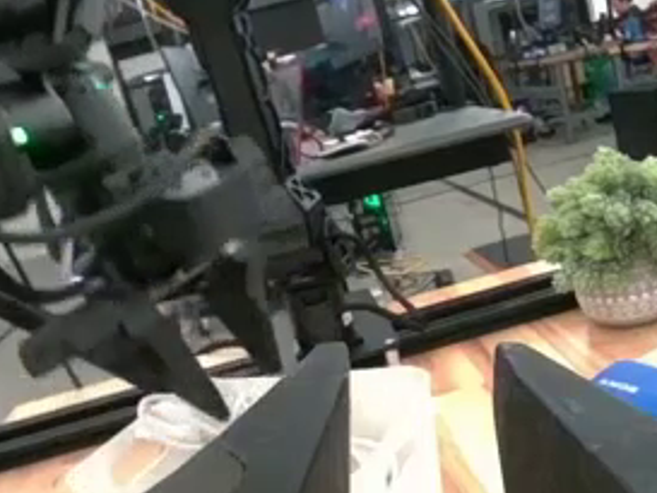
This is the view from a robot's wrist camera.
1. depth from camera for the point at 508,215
371.4 centimeters
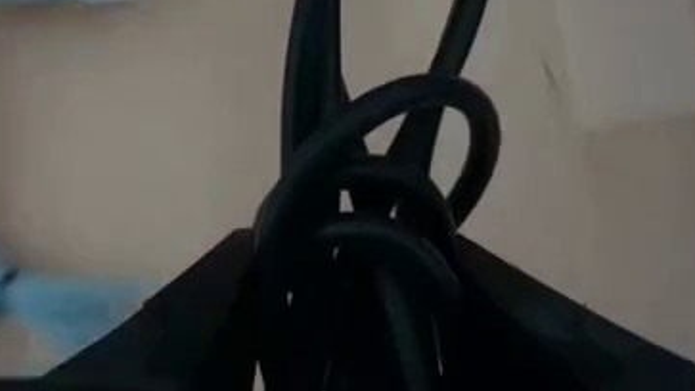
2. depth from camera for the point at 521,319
7.6 centimeters
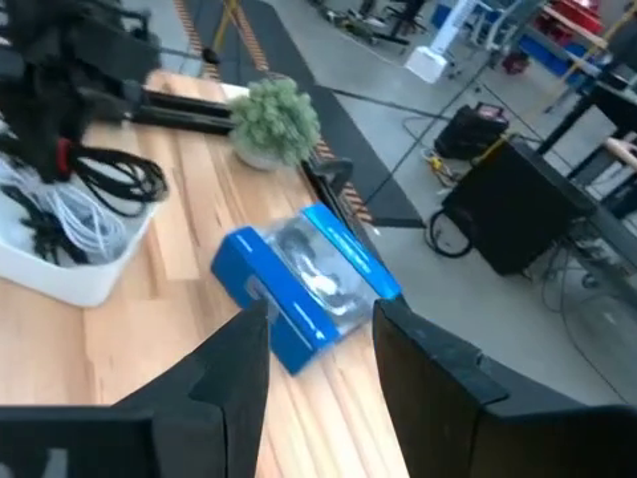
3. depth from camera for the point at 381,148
273.2 centimeters
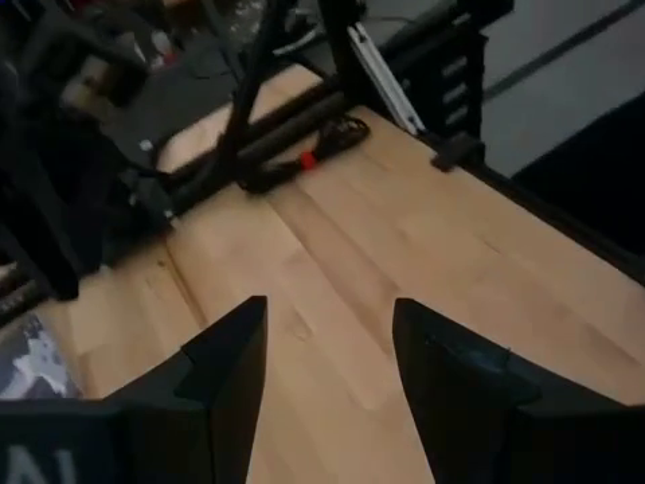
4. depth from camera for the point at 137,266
51.8 centimeters
